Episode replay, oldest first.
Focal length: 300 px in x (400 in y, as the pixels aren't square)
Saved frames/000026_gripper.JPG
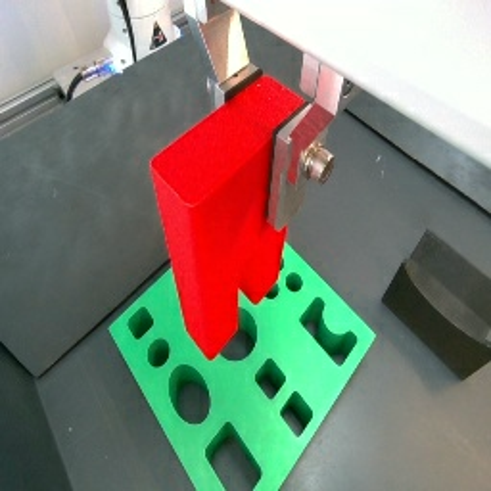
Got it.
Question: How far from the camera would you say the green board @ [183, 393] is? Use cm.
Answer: 37.2 cm

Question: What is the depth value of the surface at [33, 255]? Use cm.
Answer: 35.9 cm

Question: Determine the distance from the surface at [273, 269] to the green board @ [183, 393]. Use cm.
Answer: 23.5 cm

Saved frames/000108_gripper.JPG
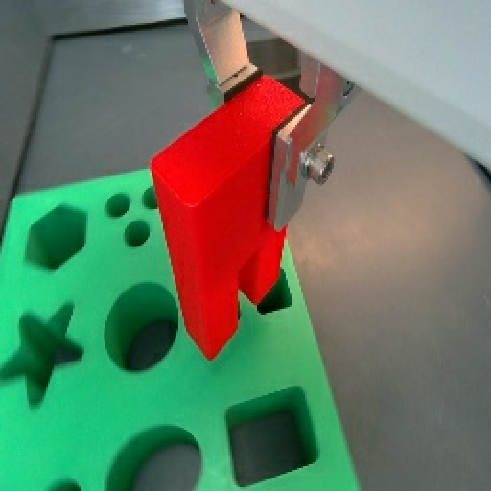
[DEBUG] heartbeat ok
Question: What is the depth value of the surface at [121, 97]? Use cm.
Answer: 41.2 cm

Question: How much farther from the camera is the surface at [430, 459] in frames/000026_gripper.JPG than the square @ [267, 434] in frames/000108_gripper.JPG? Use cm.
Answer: 10.9 cm

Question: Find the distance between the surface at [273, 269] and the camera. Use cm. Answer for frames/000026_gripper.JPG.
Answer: 19.7 cm

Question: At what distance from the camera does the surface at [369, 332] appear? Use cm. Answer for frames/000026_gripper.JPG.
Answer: 35.4 cm

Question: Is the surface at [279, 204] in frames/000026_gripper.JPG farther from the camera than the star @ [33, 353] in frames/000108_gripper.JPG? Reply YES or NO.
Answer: NO

